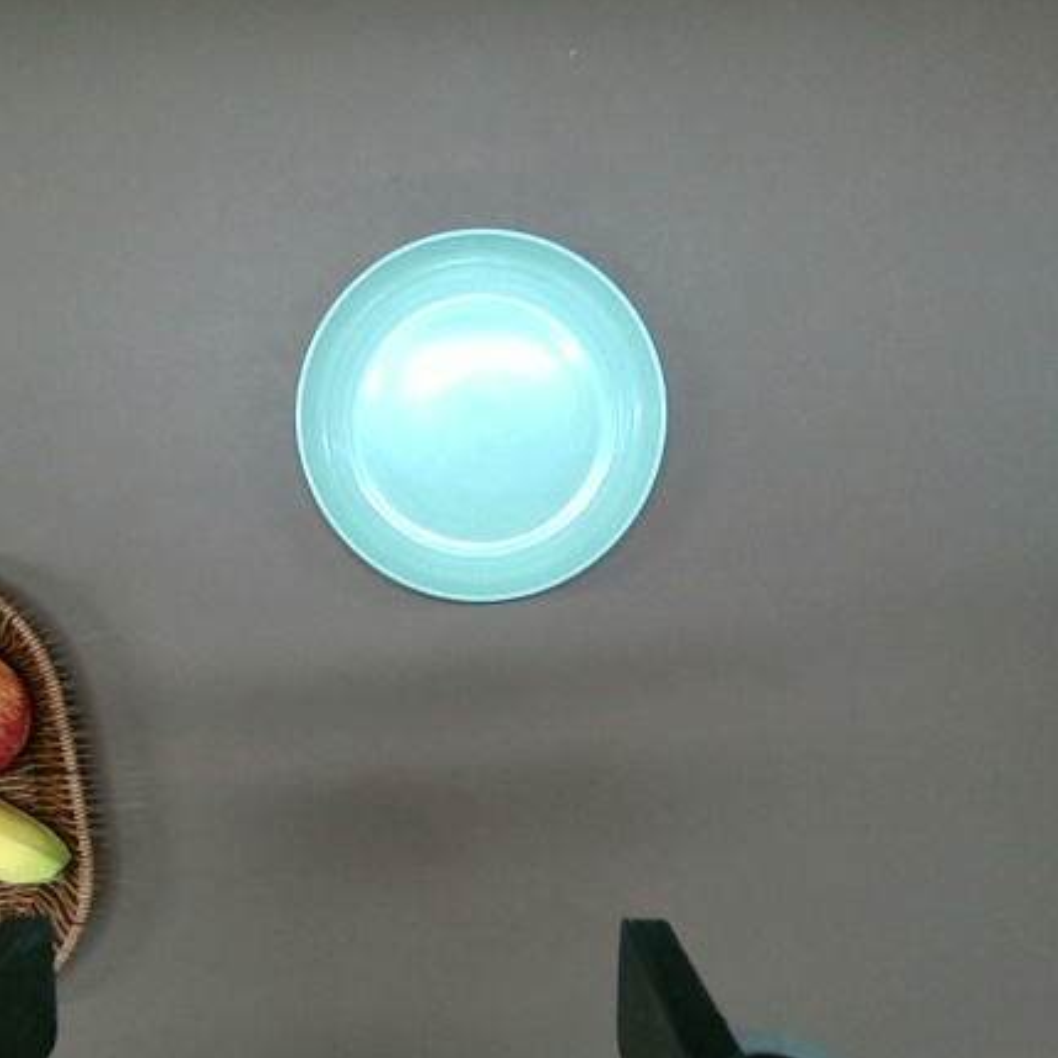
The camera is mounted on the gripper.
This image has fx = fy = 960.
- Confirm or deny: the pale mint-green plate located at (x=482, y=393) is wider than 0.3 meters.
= No.
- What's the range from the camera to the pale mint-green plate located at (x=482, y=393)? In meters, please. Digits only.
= 0.530
